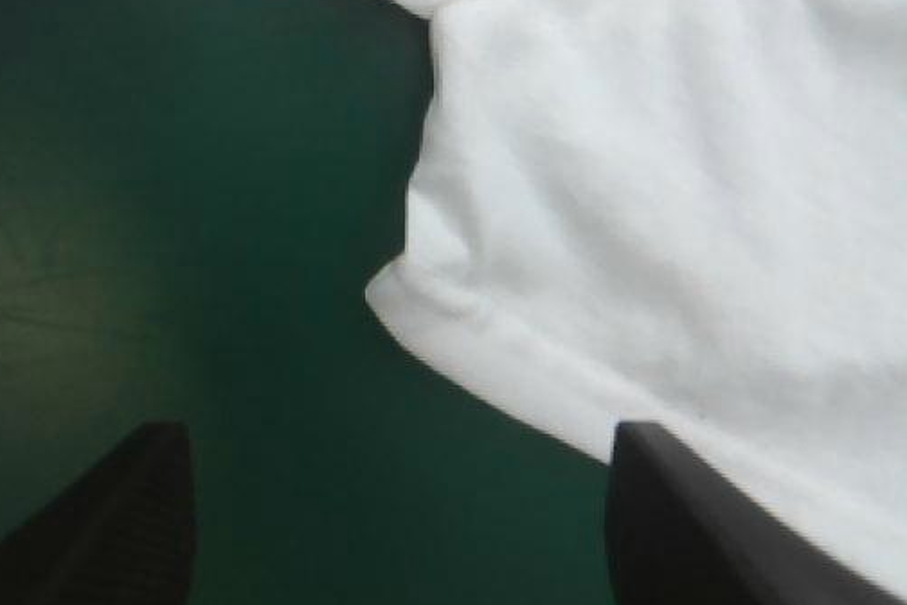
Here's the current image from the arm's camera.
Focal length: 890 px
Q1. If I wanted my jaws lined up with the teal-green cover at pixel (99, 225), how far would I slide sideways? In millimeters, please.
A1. Left 67 millimeters

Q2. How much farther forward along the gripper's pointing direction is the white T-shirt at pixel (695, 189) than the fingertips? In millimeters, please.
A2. 87 millimeters

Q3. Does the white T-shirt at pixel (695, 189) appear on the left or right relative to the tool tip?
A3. Right

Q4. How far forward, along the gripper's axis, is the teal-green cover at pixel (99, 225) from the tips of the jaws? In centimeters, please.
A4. 8.8 centimeters

